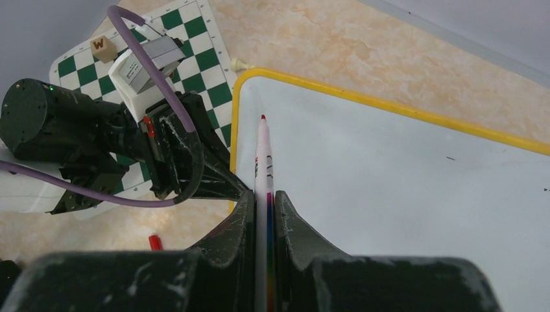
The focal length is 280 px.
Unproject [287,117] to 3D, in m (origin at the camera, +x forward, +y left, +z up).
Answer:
(0.236, -0.010, 0.034)

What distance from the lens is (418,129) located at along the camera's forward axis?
0.206 metres

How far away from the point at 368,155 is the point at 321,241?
160mm

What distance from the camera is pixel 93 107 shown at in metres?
0.279

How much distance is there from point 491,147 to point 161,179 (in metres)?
0.286

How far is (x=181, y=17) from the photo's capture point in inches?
20.57

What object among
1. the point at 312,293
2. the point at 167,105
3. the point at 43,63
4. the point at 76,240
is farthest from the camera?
the point at 43,63

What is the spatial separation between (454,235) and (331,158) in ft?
0.392

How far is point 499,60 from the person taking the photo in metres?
0.427

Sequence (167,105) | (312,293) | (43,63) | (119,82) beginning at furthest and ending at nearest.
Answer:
(43,63)
(167,105)
(119,82)
(312,293)

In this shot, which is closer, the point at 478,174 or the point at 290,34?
the point at 478,174

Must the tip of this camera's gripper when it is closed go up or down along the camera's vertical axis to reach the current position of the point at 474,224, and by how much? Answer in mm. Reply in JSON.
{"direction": "down", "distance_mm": 32}

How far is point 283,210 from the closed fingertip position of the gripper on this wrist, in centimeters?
4.0

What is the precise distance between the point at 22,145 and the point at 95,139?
0.197 feet

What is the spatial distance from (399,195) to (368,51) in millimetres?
310

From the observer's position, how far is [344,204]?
25.3cm

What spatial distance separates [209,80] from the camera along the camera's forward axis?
48.3 centimetres

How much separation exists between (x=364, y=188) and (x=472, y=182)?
0.257 feet

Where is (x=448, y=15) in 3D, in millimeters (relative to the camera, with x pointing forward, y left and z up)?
(437, -273, 225)

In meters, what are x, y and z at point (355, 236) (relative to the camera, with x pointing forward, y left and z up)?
(0.264, -0.076, -0.074)

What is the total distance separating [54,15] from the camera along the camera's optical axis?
52.1 cm

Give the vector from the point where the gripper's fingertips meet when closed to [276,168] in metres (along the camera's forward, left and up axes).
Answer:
(0.113, -0.005, 0.011)

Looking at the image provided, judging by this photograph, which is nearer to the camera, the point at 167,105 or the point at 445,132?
the point at 445,132

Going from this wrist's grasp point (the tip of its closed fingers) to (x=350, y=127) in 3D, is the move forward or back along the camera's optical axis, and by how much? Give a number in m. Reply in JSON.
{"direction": "forward", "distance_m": 0.074}

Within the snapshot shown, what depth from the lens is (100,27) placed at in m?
0.546

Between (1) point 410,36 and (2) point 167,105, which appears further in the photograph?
(1) point 410,36

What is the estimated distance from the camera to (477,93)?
0.418m
